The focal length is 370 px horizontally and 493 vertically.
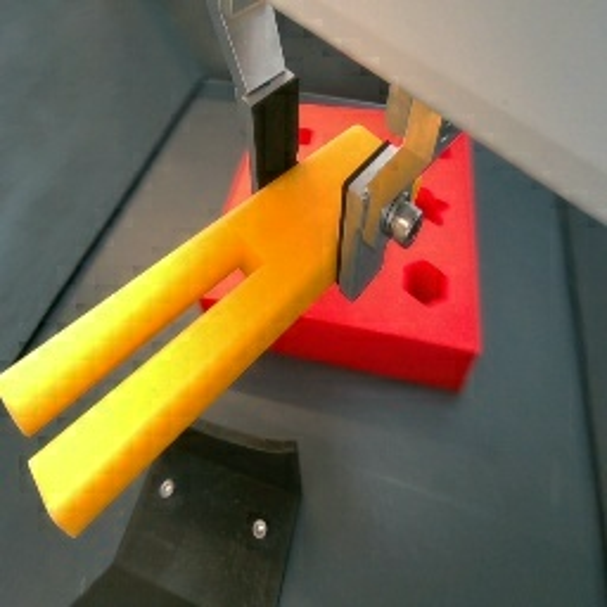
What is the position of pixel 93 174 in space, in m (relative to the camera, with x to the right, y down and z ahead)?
(-0.237, -0.113, 0.429)

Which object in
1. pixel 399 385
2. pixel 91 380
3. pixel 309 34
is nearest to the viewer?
pixel 91 380

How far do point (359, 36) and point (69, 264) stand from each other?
406 millimetres

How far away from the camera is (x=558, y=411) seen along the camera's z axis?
0.984ft

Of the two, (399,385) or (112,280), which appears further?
(112,280)

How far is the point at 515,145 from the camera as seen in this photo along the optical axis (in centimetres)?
6.4

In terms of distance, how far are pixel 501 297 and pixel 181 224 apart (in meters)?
0.345

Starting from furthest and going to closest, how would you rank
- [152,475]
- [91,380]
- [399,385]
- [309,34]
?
[309,34]
[399,385]
[152,475]
[91,380]

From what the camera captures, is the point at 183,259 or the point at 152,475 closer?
the point at 183,259

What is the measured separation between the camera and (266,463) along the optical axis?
0.820ft

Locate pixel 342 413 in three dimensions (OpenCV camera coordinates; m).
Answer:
(0.039, 0.070, 0.310)

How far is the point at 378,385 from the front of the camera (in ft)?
1.050

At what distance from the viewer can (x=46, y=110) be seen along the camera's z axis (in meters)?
0.412

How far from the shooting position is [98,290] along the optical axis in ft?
1.273

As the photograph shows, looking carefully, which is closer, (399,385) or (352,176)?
(352,176)

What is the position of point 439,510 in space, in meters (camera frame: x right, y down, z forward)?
(0.106, 0.115, 0.271)

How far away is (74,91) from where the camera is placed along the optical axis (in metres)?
0.437

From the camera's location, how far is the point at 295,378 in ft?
1.076

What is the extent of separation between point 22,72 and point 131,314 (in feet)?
1.407

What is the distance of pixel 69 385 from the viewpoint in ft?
0.356

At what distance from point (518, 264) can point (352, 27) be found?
36.5 centimetres

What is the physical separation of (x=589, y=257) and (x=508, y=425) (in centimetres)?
16.2

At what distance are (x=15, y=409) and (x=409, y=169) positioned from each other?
0.125 metres
